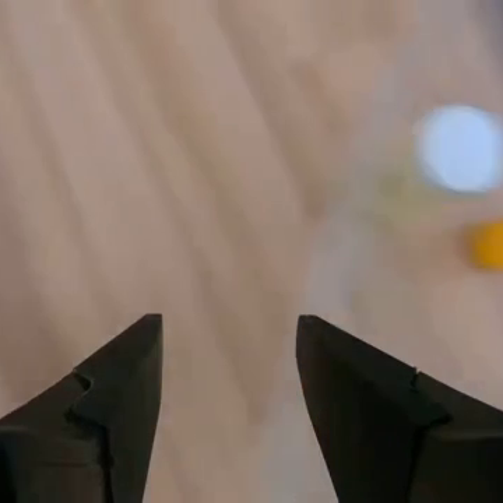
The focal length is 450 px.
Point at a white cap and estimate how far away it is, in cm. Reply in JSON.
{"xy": [464, 141], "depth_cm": 13.4}
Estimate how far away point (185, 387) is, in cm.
18.5
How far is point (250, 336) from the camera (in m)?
0.189
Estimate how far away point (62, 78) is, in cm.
19.8
